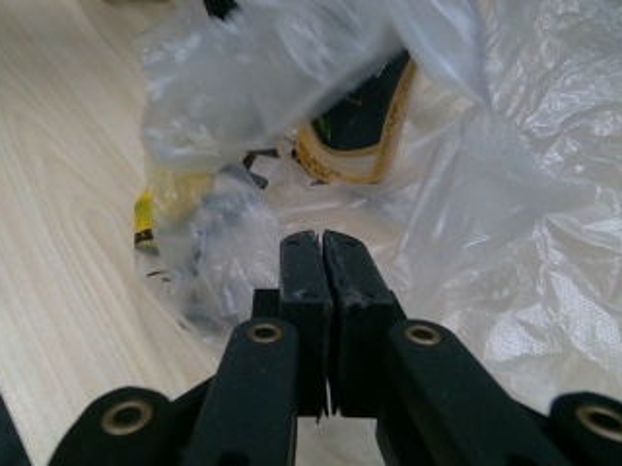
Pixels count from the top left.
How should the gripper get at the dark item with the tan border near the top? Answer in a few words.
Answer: Move the loose plastic aside first.
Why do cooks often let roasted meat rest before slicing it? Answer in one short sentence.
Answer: Resting helps the meat keep more of its juices when it is cut.
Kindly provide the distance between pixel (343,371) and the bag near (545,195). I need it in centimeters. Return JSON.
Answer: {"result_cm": 21.4}
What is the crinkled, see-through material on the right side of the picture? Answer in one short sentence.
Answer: It is clear plastic, like a thin plastic bag.
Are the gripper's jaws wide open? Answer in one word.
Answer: No
